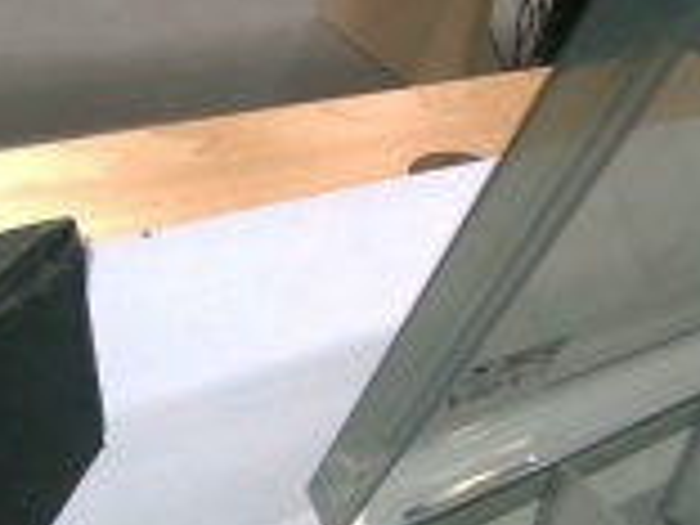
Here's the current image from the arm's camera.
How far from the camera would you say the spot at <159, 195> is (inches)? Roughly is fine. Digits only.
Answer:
15
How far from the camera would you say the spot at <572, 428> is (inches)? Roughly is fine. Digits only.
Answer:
8
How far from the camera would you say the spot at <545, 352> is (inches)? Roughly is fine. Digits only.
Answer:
7
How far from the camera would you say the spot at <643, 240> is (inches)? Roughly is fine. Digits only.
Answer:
7
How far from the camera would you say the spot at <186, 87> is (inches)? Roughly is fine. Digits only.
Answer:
78
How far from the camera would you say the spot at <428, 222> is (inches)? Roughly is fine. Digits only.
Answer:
14
